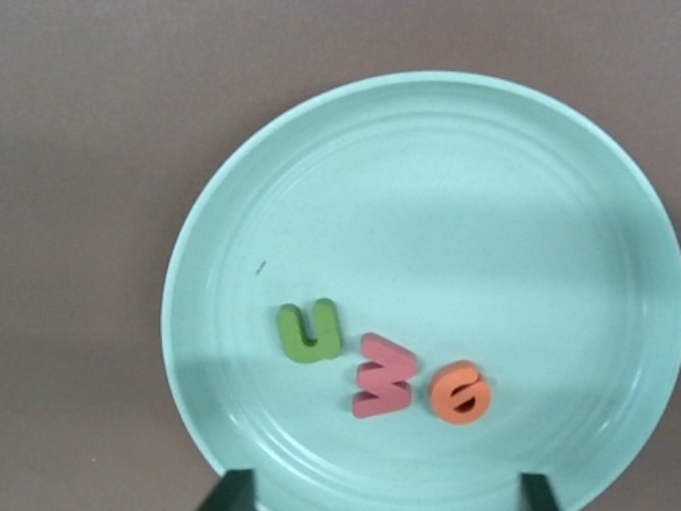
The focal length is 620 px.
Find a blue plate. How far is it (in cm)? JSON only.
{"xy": [475, 226], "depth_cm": 24.0}
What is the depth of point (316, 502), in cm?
26.3
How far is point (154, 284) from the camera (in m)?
0.246
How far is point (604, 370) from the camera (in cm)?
25.8
